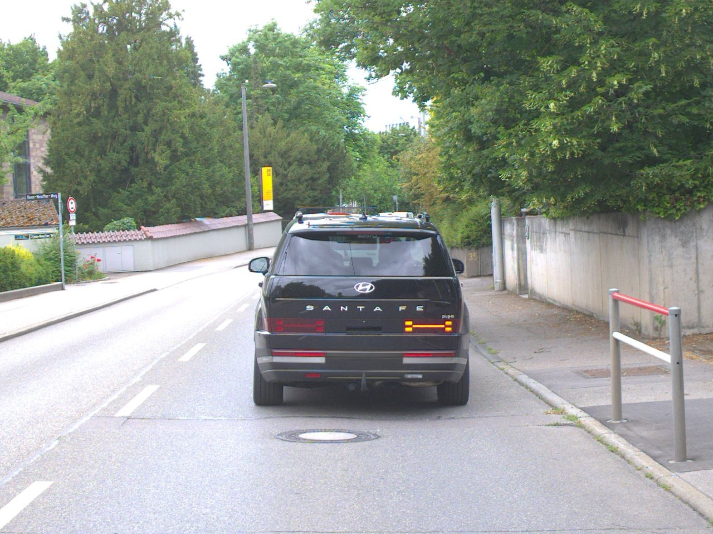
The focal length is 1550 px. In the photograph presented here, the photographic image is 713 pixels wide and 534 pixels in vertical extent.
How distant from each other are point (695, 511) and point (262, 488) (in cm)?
262

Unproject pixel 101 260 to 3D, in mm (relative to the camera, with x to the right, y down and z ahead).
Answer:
(-9700, -245, 59110)

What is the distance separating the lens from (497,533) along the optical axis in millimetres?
8208

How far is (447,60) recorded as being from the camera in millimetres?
23289

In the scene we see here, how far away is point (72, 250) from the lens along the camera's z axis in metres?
56.9

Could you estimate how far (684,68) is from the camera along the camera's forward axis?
18520 millimetres

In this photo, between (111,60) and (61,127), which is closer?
(61,127)

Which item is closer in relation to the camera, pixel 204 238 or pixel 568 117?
pixel 568 117

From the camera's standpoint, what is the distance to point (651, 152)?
18681 millimetres

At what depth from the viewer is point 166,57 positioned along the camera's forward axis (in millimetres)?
73332

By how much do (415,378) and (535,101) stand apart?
295 inches

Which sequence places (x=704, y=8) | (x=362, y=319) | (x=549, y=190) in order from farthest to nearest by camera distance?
1. (x=549, y=190)
2. (x=704, y=8)
3. (x=362, y=319)

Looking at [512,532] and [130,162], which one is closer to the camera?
[512,532]

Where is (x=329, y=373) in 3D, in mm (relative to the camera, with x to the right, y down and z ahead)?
(-213, 851, 12487)

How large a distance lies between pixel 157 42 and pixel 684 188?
2284 inches

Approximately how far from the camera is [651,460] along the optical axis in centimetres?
1039

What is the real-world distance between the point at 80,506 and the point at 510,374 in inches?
359

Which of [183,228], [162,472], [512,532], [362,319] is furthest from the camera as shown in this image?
[183,228]

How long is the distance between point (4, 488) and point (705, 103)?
11.4 m

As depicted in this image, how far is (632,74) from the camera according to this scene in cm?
1850

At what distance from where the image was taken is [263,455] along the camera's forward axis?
1087cm

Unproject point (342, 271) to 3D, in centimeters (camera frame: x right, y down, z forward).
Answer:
(-12, 3, 1316)

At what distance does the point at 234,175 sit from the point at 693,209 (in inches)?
2321
